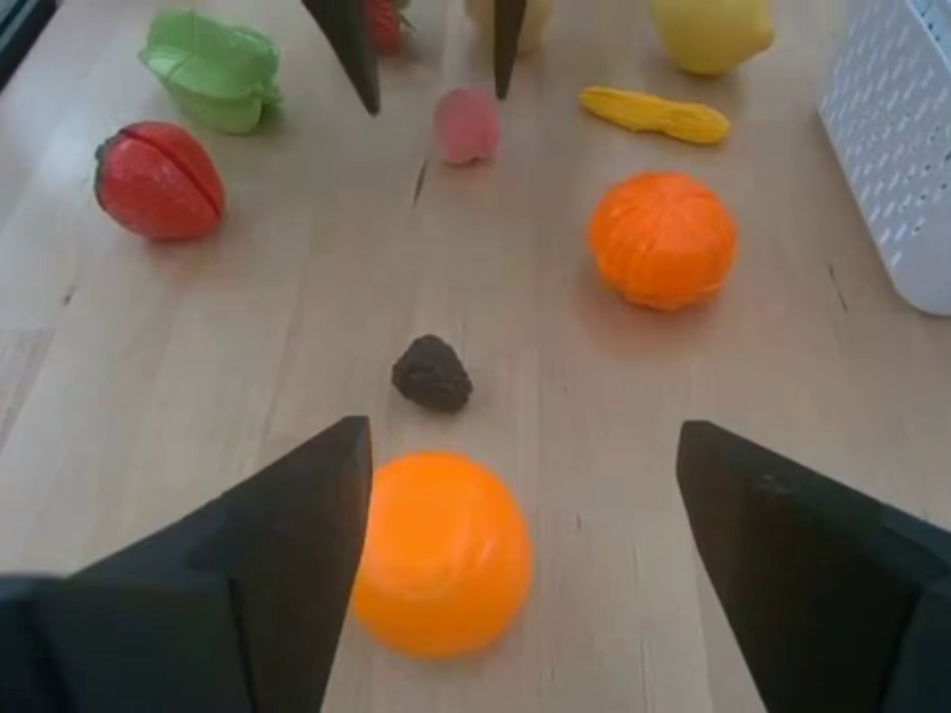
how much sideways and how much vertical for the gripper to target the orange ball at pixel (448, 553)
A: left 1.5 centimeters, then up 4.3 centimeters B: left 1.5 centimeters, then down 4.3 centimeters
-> B
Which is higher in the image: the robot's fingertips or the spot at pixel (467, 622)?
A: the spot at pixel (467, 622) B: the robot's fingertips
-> B
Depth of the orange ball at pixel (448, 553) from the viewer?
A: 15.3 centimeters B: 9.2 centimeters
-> A
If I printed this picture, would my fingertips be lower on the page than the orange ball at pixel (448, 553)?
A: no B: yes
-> A
